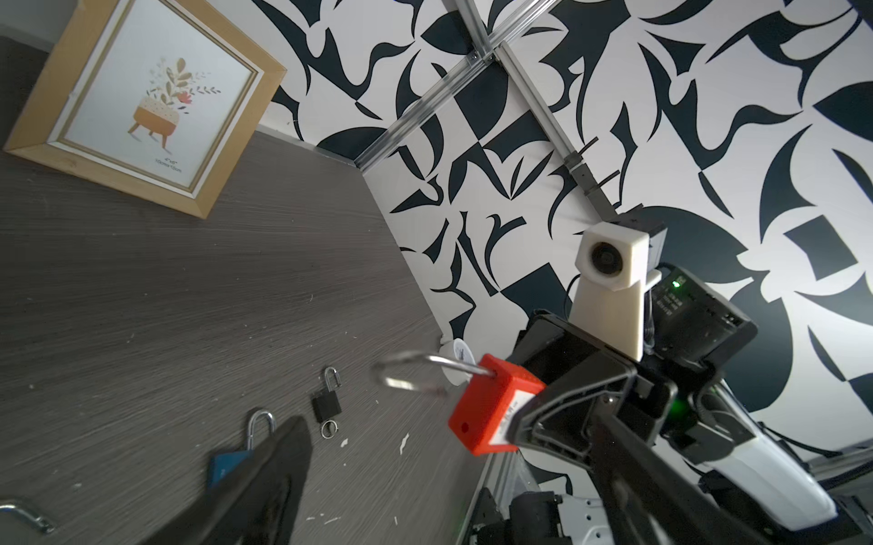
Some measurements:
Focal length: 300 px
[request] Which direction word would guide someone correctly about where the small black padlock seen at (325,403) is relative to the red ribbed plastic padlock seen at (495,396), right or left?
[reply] left
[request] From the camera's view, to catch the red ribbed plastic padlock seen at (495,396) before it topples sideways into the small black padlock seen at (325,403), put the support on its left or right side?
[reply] left
